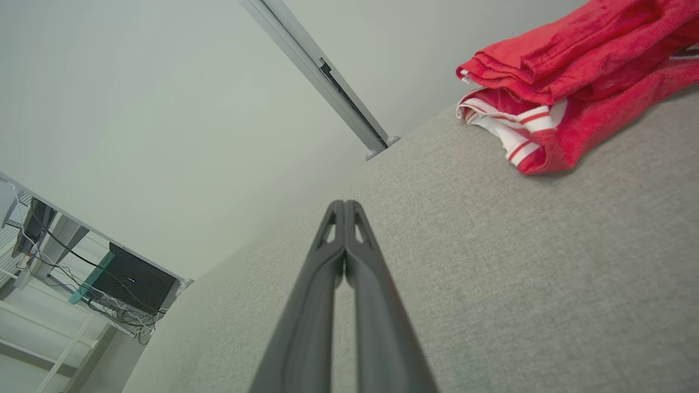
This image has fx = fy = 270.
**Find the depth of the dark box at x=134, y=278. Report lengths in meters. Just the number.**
1.741

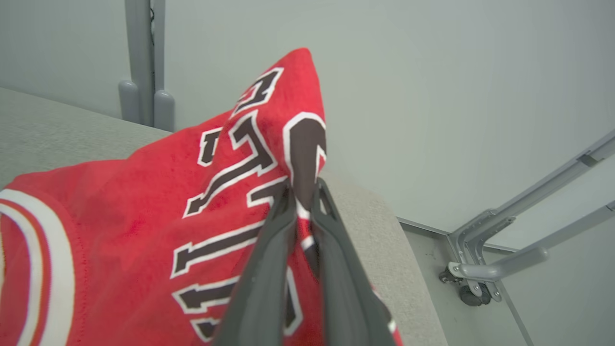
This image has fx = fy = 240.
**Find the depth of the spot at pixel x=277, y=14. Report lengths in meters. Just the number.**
0.390

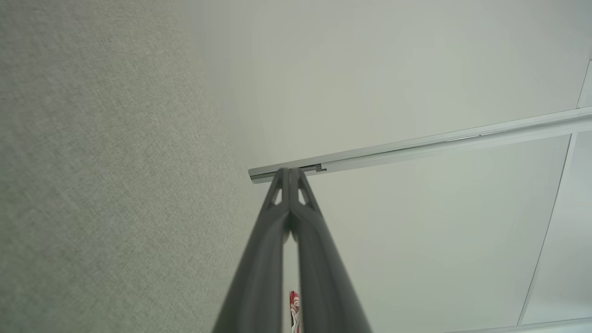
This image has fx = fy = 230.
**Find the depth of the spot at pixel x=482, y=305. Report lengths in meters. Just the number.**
0.925

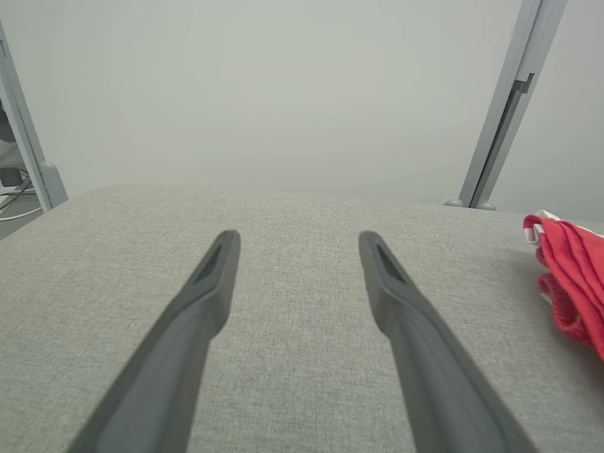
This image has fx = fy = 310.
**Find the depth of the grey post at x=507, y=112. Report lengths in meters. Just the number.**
0.577

